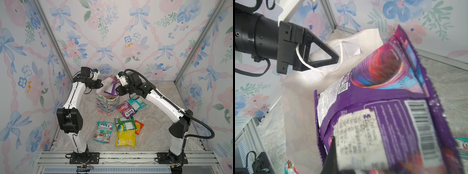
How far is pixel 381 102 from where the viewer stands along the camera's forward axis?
68 millimetres

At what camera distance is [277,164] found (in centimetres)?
37.4

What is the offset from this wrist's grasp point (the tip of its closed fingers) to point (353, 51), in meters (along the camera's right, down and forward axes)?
(0.017, -0.119, 0.110)

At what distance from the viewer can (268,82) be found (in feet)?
1.56

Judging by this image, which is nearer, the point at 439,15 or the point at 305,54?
the point at 305,54

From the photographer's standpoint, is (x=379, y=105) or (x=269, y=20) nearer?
(x=379, y=105)

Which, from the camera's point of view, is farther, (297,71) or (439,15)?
(439,15)

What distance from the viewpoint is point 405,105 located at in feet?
0.21

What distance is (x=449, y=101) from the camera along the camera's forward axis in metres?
0.35

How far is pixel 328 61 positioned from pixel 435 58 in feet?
1.40

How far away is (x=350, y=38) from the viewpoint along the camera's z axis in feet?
0.60

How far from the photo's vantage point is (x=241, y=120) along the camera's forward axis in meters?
0.45

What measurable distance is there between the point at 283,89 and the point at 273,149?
41.5 centimetres

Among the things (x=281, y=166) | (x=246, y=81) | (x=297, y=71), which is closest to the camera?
(x=297, y=71)

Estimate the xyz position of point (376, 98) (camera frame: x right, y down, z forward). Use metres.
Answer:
(0.016, 0.007, 0.070)

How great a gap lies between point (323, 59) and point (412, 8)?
1.183 ft

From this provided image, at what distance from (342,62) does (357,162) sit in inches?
6.66

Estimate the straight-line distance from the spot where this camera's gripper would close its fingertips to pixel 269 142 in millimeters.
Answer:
538

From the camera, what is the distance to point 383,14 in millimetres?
422

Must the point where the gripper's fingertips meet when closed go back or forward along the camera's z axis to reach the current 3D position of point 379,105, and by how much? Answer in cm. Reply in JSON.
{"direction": "back", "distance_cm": 2.6}

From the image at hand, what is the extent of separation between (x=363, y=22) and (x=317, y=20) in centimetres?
26.8

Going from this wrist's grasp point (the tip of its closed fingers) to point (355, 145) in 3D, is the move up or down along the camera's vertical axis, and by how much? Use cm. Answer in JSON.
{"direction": "up", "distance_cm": 1.8}

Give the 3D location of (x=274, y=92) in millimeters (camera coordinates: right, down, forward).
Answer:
(-459, 30, 528)

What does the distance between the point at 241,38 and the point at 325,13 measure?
0.57 meters

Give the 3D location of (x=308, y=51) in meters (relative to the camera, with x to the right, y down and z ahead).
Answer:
(-0.076, -0.058, 0.163)

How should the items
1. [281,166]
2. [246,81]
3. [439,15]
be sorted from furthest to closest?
1. [246,81]
2. [281,166]
3. [439,15]

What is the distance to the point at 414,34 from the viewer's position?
0.42 metres
